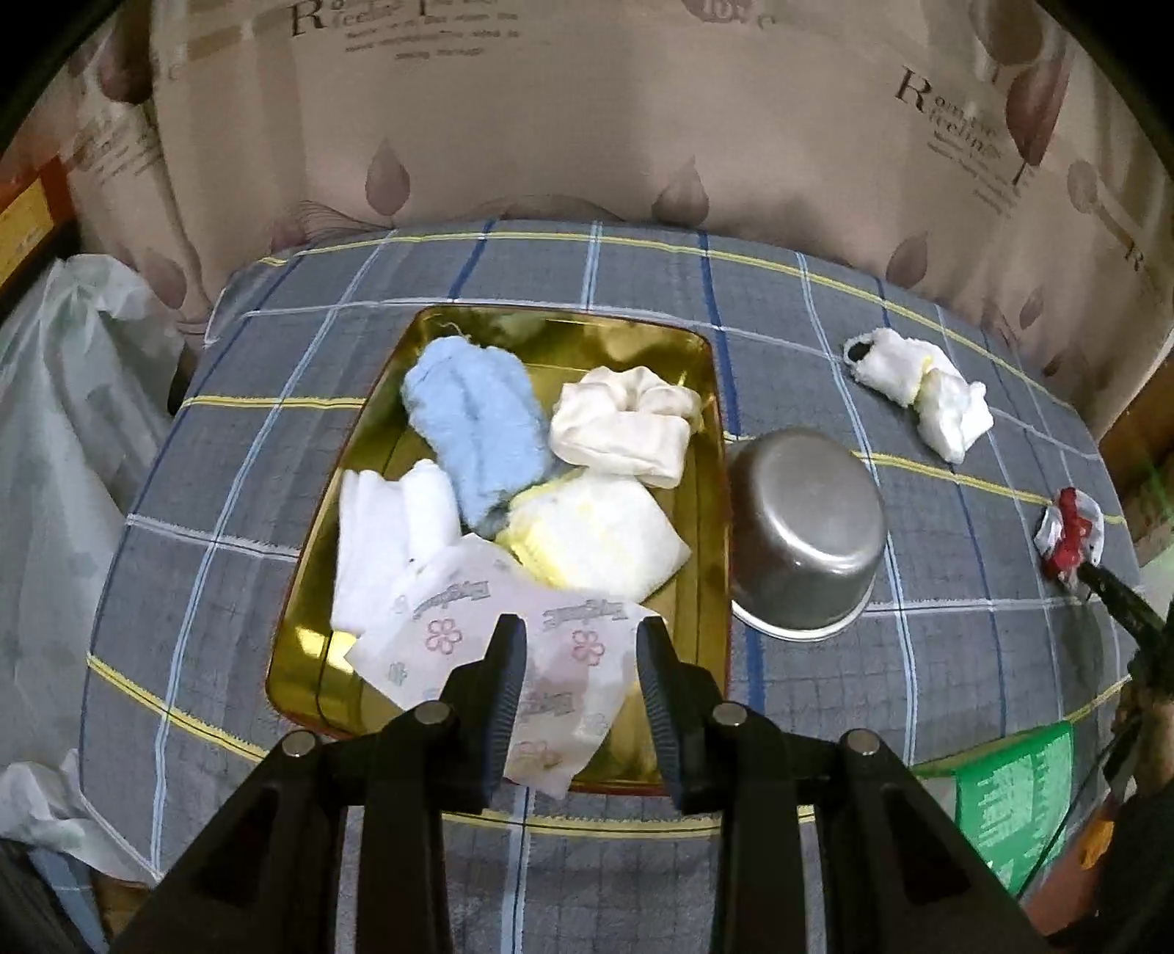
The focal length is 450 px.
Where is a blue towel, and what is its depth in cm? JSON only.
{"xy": [473, 430], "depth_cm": 22.2}
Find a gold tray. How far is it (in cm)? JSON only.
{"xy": [664, 344], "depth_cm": 25.6}
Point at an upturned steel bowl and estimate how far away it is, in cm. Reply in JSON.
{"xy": [807, 529], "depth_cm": 19.5}
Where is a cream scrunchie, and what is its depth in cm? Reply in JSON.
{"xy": [624, 430], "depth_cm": 20.5}
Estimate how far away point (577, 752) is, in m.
0.14
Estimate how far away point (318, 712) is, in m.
0.16
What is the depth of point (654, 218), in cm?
36.8
